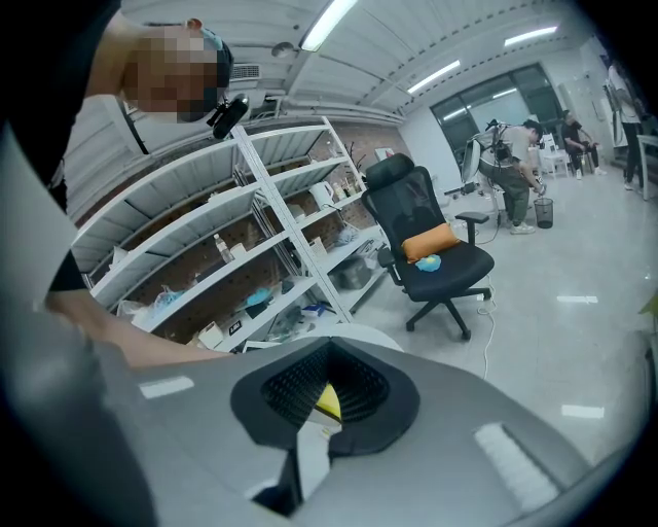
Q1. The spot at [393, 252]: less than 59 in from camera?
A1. yes

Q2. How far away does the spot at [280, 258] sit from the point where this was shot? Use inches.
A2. 65.3 in.

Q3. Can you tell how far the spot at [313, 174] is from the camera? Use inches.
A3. The camera is 60.1 in from the spot at [313, 174].

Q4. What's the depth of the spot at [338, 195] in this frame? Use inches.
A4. About 59.5 in.

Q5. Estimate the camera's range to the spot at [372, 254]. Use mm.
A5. Approximately 1556 mm.

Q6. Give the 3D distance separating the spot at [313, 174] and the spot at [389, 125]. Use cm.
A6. That's roughly 356.0 cm.

